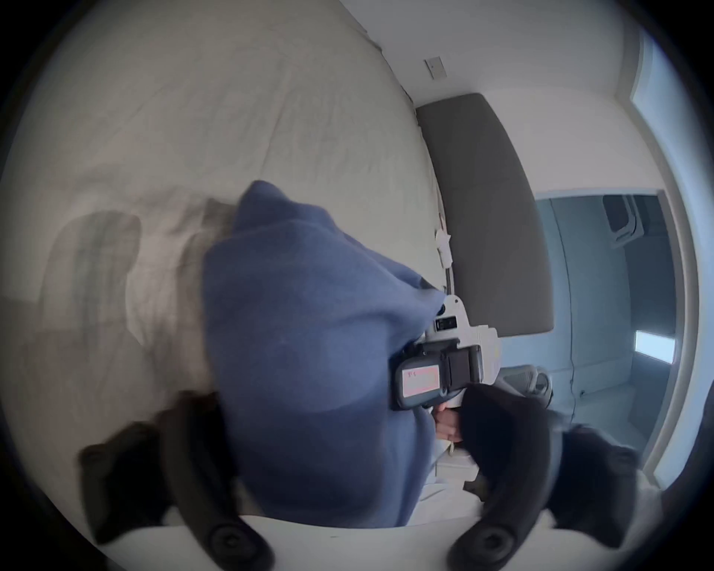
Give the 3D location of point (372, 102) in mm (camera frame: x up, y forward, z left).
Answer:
(362, 311, -30)

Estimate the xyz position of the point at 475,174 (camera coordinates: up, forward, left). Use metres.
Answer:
(0.593, 0.910, -0.627)

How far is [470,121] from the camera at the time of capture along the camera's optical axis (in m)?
0.898

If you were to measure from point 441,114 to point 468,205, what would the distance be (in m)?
0.698

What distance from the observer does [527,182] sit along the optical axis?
2.475 feet

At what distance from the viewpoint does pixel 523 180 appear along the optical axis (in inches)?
30.17

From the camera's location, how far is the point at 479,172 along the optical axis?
35.31 inches

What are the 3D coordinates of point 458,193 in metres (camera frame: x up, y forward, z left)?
(0.486, 0.962, -0.529)

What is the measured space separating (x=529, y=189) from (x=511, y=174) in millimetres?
121

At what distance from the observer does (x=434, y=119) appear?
1021 millimetres

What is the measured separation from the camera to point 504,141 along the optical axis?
80.1 cm

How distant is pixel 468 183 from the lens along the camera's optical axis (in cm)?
93.0

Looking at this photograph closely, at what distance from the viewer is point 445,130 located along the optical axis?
98.7cm

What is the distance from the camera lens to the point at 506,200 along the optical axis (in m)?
0.824
